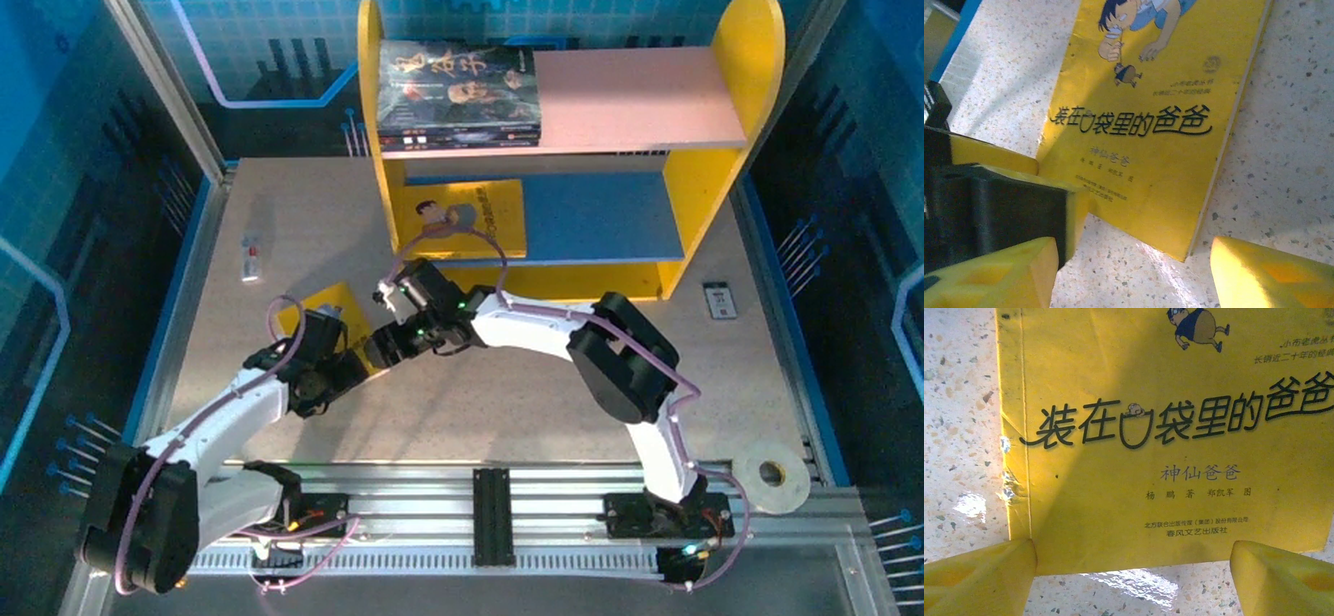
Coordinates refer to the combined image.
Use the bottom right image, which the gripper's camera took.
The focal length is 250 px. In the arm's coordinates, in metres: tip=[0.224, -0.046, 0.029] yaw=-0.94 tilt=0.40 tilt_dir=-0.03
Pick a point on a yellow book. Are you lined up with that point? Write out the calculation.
Yellow book: pixel (1167, 436)
Spot straight below the gripper: (1128, 545)
Offset right in the image ≈ 0.015 m
Offset up in the image ≈ 0.043 m
Image right, in the arm's axes = (cos(yaw), sin(yaw)) = (cos(-0.94), sin(-0.94)) = (0.590, -0.808)
Image up, in the arm's axes = (-sin(yaw), cos(yaw)) = (0.808, 0.590)
Move = offset right · image right + offset up · image up = 0.015 · (0.590, -0.808) + 0.043 · (0.808, 0.590) = (0.044, 0.013) m
New position = tip + move = (0.224, -0.046) + (0.044, 0.013) = (0.268, -0.033) m
Distance to move = √(0.044² + 0.013²) = 0.046 m
Lined up (within 0.02 m)? 0.046 ≥ 0.02, so no
